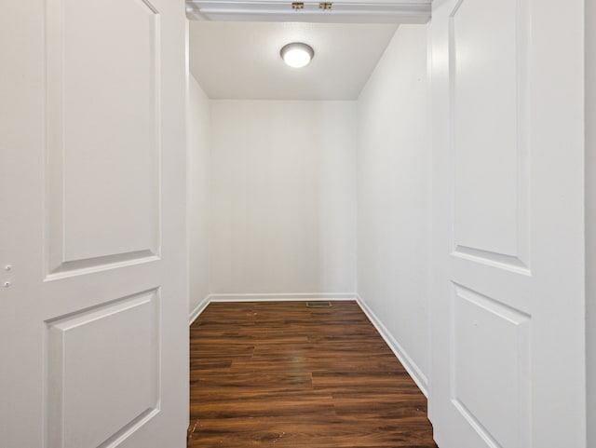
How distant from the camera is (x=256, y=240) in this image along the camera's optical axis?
3424mm

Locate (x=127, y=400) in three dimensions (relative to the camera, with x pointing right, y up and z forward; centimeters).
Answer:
(-58, -60, 94)

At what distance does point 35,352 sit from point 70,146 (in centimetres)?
56

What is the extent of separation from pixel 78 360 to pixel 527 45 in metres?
1.54

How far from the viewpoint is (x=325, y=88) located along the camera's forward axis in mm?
3074

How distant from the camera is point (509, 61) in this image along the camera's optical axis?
2.64 ft

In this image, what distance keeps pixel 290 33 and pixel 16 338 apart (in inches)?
91.4

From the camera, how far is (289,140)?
340 cm

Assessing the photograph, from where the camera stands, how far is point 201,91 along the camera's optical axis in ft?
10.1

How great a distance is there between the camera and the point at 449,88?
43.9 inches

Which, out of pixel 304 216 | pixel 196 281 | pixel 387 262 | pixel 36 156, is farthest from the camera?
pixel 304 216

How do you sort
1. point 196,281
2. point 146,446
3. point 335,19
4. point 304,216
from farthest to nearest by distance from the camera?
point 304,216 → point 196,281 → point 335,19 → point 146,446

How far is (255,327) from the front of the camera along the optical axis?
2621mm

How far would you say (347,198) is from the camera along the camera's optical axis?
3.45 meters

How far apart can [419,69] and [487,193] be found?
1.19 m

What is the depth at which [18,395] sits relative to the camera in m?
0.69

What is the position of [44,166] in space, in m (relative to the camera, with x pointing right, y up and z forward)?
(-0.68, 0.15, 0.74)

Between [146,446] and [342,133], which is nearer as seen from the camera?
[146,446]

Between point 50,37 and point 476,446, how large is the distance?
1.83m

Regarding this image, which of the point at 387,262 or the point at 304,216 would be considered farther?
the point at 304,216

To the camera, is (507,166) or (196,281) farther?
(196,281)

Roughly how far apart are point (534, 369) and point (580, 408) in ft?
0.40

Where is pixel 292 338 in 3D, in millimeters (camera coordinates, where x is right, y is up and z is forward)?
(-44, -979, 2367)
